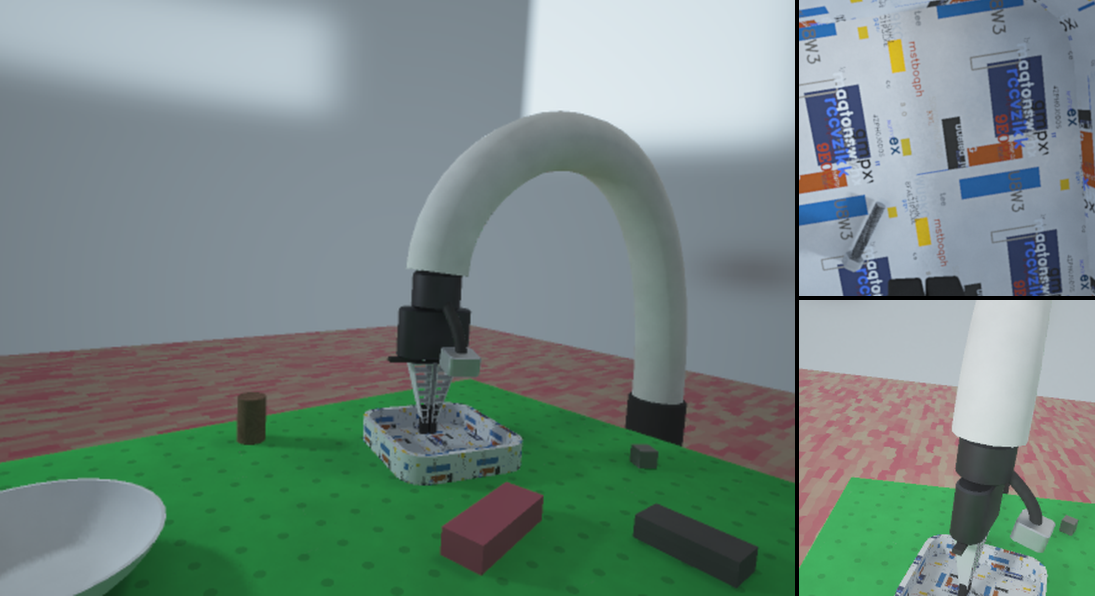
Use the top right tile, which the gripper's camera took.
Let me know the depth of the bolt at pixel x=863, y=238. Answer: 107 millimeters
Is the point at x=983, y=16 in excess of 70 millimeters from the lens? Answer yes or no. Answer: Yes
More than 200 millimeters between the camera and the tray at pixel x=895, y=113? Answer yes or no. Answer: No
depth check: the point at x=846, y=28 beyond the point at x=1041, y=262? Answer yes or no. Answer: No
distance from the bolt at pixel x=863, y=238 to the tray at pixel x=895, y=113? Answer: 44 millimeters
